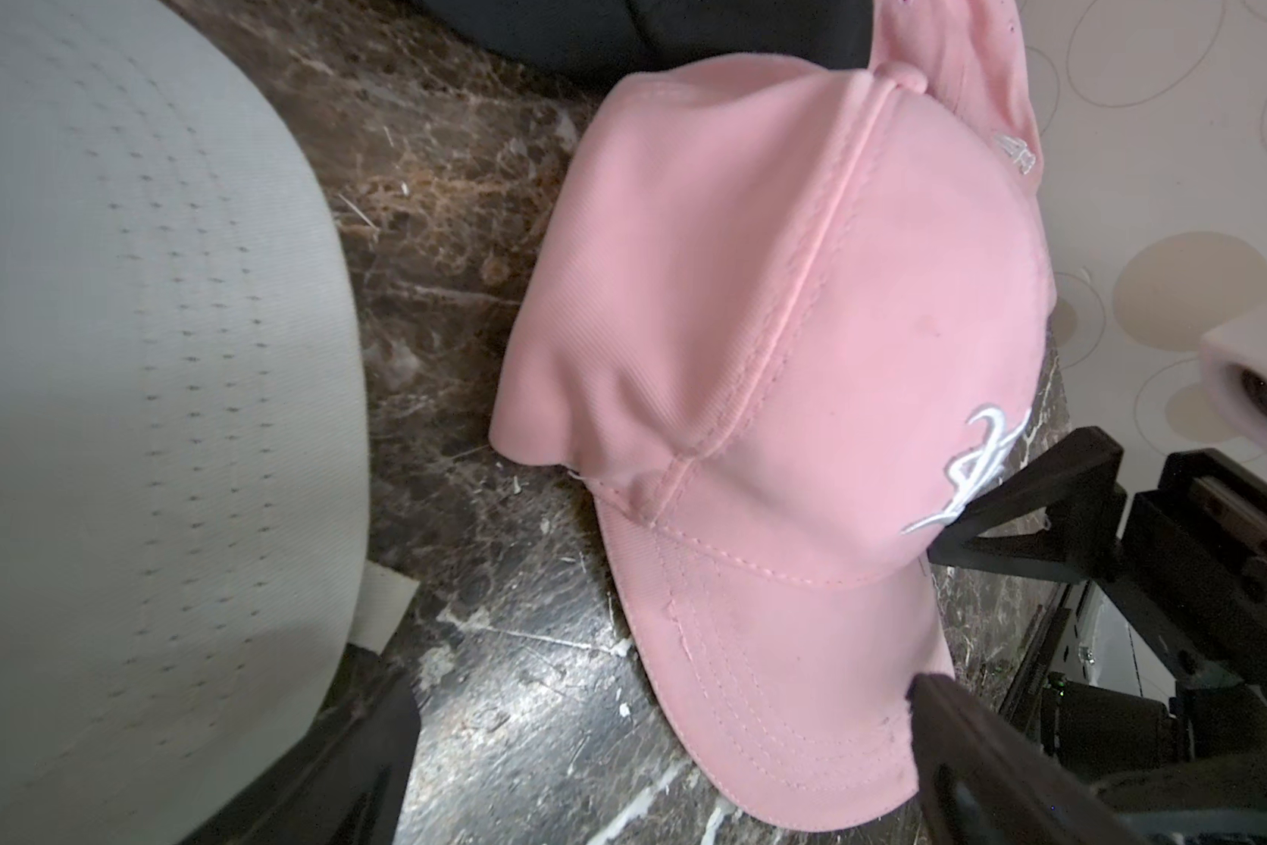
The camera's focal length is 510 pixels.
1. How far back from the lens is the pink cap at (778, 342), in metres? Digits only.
0.108
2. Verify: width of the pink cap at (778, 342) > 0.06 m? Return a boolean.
true
